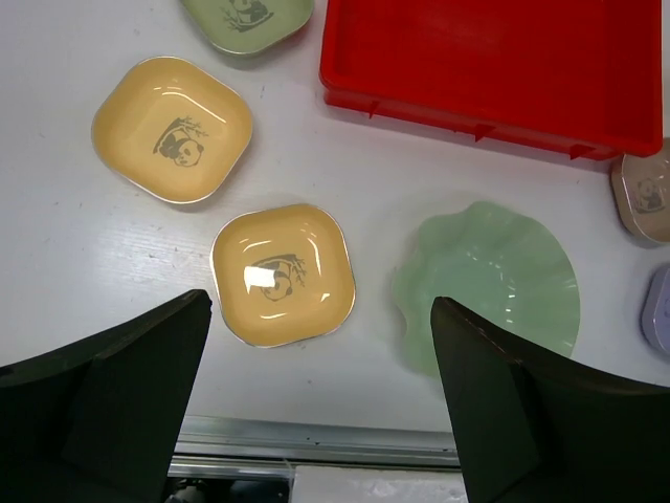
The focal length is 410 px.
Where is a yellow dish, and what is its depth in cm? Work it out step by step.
Location: (173, 130)
Edges: (137, 183), (207, 75)
Span in pixels = sqrt((207 - 137)^2 + (183 - 75)^2) = 129 px
Actual span: about 13.9 cm
Depth = focal length * actual span / span in pixels = 410 * 13.9 / 129 = 44.2 cm
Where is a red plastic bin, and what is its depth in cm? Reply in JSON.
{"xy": [559, 75], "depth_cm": 57.4}
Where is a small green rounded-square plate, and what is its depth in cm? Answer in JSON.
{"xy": [241, 26], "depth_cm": 48.0}
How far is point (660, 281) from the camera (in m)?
0.551
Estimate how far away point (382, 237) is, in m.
0.495
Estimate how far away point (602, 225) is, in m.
0.564
